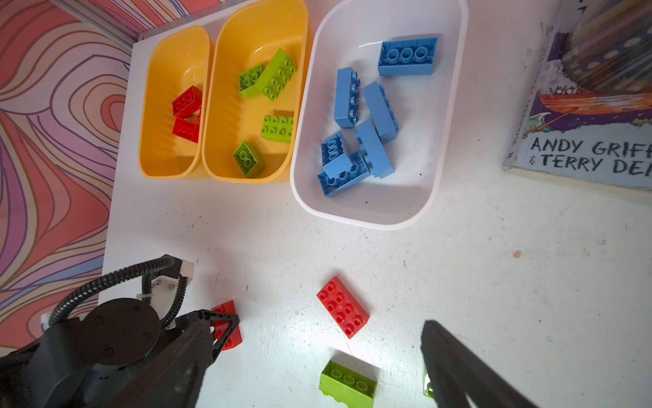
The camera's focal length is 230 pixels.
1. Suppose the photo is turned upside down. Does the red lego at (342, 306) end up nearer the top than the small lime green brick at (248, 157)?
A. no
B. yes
B
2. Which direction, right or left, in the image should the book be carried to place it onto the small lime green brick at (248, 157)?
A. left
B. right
A
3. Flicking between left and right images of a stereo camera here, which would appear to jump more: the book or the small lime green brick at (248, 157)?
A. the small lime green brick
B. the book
B
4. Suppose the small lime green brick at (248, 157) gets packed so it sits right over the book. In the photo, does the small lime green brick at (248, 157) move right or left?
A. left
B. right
B
